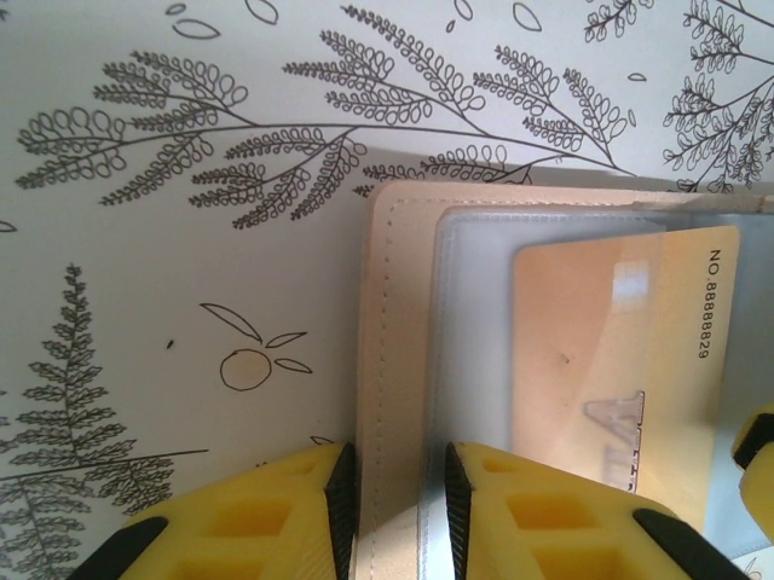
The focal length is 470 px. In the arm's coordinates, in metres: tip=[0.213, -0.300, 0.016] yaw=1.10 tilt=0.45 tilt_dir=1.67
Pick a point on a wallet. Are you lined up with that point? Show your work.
Wallet: at (405, 302)
Spot straight below the gripper: (400, 463)
Gap right in the picture ≈ -0.001 m
Gap up in the picture ≈ 0.034 m
Picture right, in the arm's axes = (cos(yaw), sin(yaw)) = (cos(1.10), sin(1.10)) = (0.454, 0.891)
Picture up, in the arm's axes = (-sin(yaw), cos(yaw)) = (-0.891, 0.454)
Move = gap right · picture right + gap up · picture up = -0.001 · (0.454, 0.891) + 0.034 · (-0.891, 0.454) = (-0.031, 0.015) m
New position = tip + move = (0.213, -0.300) + (-0.031, 0.015) = (0.182, -0.285) m
Distance to move = √((-0.031)² + 0.015²) = 0.034 m
Lined up (within 0.02 m)? 0.034 ≥ 0.02, so no
